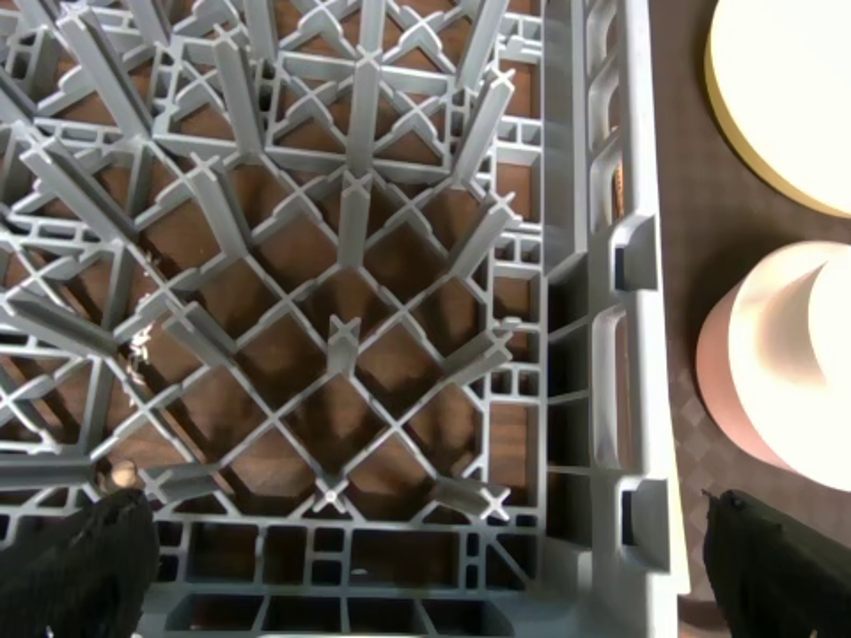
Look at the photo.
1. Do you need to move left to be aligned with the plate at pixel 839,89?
no
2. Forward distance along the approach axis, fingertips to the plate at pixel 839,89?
31.6 cm
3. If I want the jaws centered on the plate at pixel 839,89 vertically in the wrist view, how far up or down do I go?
up 4.5 cm
